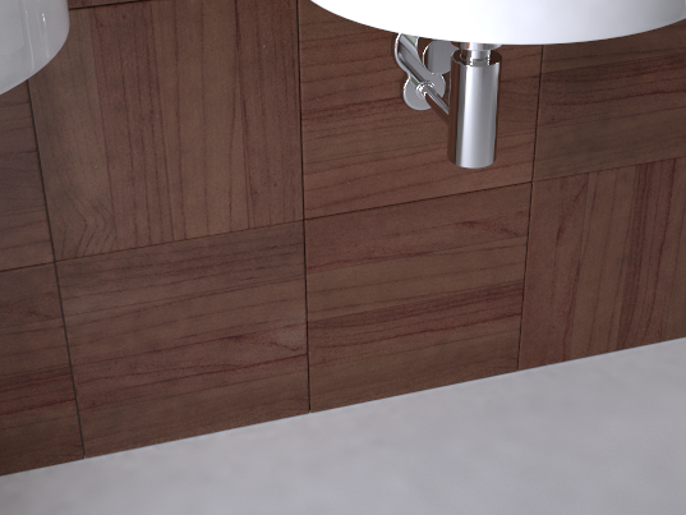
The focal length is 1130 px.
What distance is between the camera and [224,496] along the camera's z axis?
148cm

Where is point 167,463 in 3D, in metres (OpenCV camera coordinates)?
(-0.24, 0.28, 1.54)

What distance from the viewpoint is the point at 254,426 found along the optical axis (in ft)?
5.24

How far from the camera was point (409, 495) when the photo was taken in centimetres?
149

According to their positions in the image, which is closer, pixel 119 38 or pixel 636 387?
pixel 119 38

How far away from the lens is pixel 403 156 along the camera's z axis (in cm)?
144

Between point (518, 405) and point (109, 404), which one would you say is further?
point (518, 405)

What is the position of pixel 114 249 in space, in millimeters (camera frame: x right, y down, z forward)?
(-282, -9, 1385)

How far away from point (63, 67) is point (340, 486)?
649 mm

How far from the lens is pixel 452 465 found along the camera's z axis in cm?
153

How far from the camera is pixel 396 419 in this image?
161 cm

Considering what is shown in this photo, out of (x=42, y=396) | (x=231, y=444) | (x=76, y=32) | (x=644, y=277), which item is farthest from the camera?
(x=644, y=277)

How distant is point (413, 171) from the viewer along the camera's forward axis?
4.78 feet

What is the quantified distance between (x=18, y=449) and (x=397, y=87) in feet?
2.25

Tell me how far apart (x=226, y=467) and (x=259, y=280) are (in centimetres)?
26

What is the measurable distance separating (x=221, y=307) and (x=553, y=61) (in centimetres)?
53

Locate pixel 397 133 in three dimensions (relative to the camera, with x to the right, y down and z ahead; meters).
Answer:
(0.07, -0.16, 1.42)

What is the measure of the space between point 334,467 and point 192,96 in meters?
0.54

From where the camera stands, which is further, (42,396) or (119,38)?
(42,396)

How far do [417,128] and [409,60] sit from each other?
0.33 ft

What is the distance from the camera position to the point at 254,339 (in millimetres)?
1521

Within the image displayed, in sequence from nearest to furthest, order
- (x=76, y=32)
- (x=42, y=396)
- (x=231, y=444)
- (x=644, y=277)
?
(x=76, y=32) < (x=42, y=396) < (x=231, y=444) < (x=644, y=277)

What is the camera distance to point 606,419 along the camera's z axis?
63.4 inches
